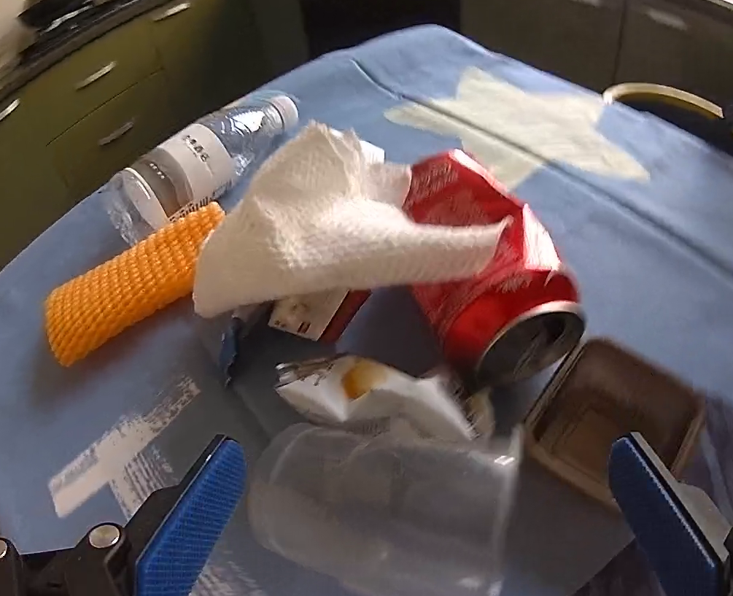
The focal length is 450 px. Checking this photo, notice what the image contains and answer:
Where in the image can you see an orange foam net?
[127,290]

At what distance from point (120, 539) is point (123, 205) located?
0.873 feet

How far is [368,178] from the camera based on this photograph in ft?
0.72

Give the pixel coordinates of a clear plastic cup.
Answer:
(382, 509)

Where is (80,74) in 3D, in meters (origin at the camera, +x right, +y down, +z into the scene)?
(-0.894, -0.681, 1.042)

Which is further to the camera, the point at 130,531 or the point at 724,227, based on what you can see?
the point at 724,227

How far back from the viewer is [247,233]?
7.05 inches

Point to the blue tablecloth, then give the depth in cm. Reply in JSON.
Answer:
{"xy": [681, 246], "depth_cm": 23.6}

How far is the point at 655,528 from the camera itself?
0.232ft

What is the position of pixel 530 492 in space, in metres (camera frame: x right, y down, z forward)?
(0.067, 0.081, 0.165)

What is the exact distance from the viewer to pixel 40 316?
0.889ft

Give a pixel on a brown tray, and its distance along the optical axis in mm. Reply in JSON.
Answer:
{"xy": [615, 422], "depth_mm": 176}

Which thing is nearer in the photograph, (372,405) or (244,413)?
(372,405)

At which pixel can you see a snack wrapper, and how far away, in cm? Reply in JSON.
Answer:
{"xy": [375, 392], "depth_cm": 16.4}

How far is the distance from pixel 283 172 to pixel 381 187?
5.4 centimetres

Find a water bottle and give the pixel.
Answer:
(200,159)

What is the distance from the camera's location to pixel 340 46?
49.29 inches

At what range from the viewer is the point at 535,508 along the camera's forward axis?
0.16m

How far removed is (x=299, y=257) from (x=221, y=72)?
1570mm

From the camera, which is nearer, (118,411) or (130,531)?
(130,531)

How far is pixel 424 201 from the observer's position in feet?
0.69

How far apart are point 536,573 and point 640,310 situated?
15.0 centimetres

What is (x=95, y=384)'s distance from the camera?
233 mm
